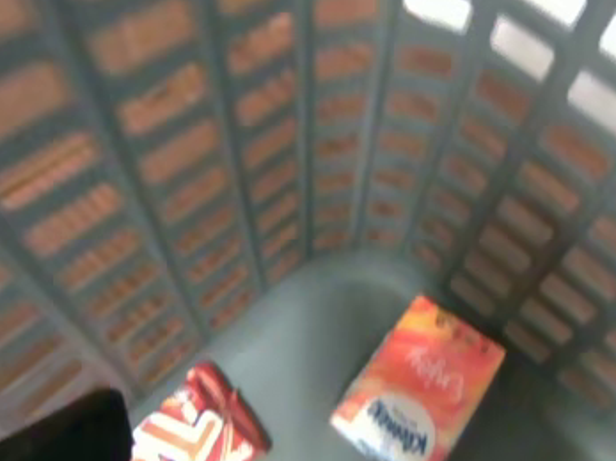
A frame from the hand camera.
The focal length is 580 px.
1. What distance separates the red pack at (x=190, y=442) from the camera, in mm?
271 millimetres
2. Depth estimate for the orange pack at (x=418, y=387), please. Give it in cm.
27.1 centimetres
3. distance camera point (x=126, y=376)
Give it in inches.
9.9 inches
